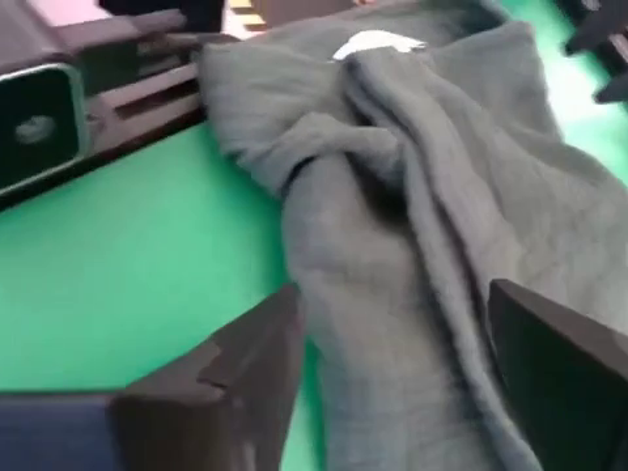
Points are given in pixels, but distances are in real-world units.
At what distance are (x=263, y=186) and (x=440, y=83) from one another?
93mm

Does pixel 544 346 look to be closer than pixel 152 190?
Yes

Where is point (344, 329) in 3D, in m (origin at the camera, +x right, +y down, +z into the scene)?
(0.011, 0.033, 0.151)

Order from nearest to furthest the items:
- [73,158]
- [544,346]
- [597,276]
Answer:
[544,346] → [73,158] → [597,276]

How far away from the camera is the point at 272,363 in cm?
7.9

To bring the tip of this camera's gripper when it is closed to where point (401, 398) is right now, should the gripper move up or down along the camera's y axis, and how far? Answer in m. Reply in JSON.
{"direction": "down", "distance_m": 0.042}

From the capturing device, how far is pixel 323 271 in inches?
5.92

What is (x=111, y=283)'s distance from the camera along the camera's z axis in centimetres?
14.7

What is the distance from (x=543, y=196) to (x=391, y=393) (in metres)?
0.115

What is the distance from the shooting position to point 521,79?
0.224 meters

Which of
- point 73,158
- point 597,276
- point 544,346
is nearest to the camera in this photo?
point 544,346

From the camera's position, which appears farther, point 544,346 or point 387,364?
point 387,364

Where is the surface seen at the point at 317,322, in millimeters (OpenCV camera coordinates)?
(1, 30, 150)

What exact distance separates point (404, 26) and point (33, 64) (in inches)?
7.60

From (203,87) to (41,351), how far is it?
10.8 cm

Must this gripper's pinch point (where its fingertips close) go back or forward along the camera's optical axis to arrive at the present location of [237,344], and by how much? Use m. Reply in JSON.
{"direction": "back", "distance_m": 0.035}

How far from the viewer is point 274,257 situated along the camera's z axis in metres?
0.172

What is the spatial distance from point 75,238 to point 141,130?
0.150ft

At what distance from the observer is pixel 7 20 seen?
3.94 inches

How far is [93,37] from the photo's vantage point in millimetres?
115

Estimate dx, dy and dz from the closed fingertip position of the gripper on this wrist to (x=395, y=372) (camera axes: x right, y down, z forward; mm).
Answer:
(10, 32, 49)

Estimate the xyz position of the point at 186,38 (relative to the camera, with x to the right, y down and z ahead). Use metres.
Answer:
(-0.043, -0.067, 0.149)

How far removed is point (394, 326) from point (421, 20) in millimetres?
183

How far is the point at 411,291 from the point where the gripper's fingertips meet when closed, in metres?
0.059

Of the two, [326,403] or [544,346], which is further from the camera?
[326,403]

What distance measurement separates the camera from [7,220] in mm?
141

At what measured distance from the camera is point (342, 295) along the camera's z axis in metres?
0.152
